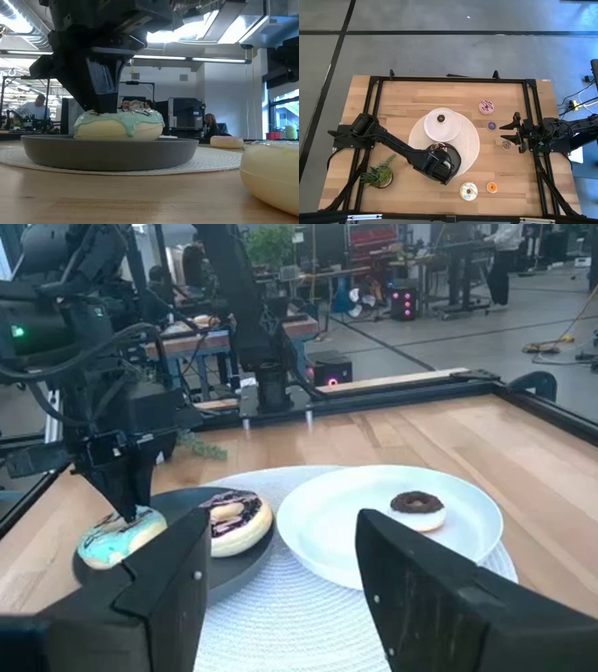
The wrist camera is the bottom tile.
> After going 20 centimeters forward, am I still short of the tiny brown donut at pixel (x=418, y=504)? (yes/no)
Yes.
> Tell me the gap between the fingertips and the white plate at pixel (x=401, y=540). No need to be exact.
3 centimeters.
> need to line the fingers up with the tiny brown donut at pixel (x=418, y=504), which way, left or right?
Right.
